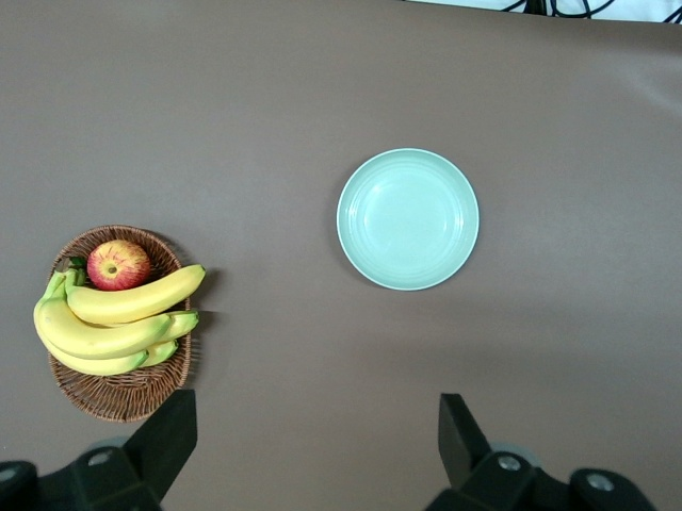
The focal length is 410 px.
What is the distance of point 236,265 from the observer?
23.82 inches

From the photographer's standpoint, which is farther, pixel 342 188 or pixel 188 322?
pixel 342 188

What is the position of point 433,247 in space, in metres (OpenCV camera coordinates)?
(0.128, -0.018, 0.595)

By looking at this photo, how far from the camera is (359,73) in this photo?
59.8cm

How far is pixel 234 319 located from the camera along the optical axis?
1.991 feet

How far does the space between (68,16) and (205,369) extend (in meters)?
0.554

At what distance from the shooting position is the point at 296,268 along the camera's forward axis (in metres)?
0.604

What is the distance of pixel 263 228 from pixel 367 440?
13.70 inches

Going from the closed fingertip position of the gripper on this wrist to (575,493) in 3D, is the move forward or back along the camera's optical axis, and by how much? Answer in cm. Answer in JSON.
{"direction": "back", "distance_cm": 6.9}

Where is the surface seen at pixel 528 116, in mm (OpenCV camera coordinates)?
(267, -209, 597)

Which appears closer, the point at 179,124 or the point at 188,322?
the point at 188,322

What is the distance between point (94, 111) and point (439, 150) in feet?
1.670

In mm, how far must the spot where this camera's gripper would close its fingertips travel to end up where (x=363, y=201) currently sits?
456

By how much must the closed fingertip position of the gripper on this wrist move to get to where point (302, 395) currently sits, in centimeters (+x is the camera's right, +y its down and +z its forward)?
(-5.2, 13.8, 44.4)

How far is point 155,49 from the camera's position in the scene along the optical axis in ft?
1.964

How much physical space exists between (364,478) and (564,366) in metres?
0.338

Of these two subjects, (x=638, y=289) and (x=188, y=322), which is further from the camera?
(x=638, y=289)

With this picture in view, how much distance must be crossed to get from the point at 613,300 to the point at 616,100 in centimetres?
29.2

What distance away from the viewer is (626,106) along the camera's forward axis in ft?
1.956

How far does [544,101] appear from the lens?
59.7 centimetres

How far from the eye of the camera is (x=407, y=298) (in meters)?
0.603

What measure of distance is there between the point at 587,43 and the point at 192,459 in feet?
2.776

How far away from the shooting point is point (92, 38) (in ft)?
1.965

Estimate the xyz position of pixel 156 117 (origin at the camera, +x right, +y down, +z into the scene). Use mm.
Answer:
(-276, -209, 601)

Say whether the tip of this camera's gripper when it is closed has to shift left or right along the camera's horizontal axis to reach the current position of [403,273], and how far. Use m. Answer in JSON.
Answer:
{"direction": "right", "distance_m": 0.095}
